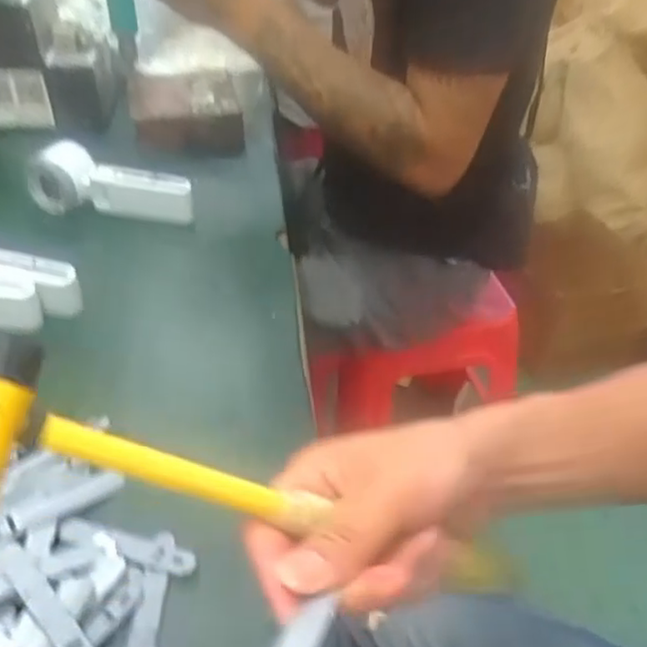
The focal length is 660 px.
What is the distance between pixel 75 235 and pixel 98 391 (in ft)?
0.61

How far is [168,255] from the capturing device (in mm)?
706

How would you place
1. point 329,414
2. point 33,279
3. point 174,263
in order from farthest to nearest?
point 329,414 → point 174,263 → point 33,279

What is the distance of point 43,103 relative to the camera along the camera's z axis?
85.3 cm

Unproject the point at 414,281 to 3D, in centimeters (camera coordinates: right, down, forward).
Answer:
(12.2, -5.0, 88.5)

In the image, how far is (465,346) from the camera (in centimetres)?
101.2

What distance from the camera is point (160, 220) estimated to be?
694 mm

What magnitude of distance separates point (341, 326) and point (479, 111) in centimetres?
32.0

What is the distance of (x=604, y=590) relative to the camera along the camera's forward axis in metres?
1.22

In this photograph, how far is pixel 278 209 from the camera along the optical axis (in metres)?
0.73

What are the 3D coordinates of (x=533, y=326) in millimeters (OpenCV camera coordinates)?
(488, 16, 1523)

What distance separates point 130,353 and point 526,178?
54.0 cm

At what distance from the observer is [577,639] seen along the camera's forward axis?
514 millimetres

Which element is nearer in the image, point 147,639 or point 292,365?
point 147,639

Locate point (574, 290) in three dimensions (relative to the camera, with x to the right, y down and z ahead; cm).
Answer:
(57.5, -6.6, 150.4)

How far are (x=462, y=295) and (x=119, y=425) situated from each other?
19.57 inches

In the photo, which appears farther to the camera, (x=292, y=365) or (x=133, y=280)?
(x=292, y=365)

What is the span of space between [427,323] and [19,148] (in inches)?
22.45

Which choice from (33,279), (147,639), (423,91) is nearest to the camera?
(147,639)

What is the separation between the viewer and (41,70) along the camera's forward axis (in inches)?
32.57

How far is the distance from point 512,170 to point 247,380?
42.0 cm

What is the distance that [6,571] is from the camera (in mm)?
349

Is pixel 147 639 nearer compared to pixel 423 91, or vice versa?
pixel 147 639
